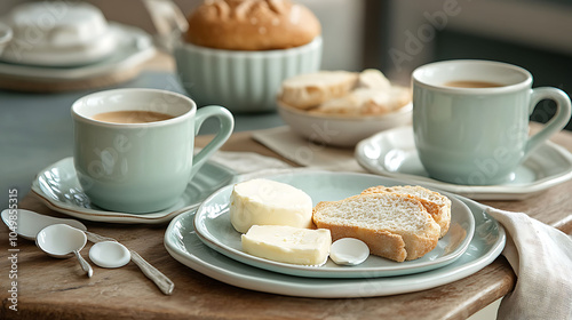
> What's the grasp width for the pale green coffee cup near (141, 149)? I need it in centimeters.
9
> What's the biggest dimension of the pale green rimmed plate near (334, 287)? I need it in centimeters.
22
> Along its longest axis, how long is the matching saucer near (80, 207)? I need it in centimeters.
16
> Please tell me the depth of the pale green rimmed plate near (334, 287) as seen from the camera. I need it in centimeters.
67
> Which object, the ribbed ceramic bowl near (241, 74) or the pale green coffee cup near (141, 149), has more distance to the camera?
ribbed ceramic bowl
